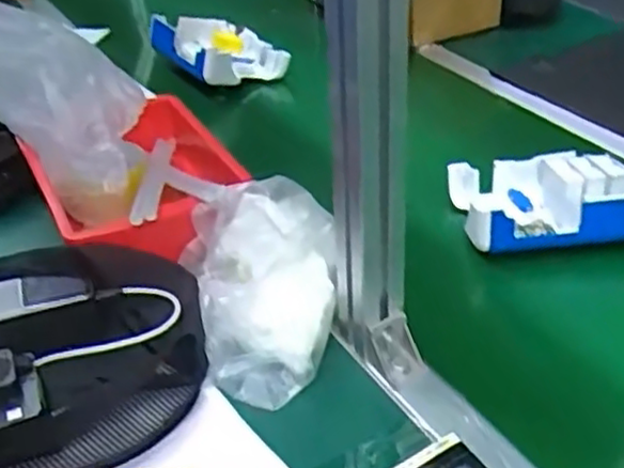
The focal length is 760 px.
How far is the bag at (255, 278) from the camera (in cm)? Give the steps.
Opposite edges: (271, 176), (271, 411)
Physical size ≈ 20.2 cm
Size in the image = 411 - 176 = 235 px
Depth = focal length · physical size / size in the image = 760 · 20.2 / 235 = 65.3 cm
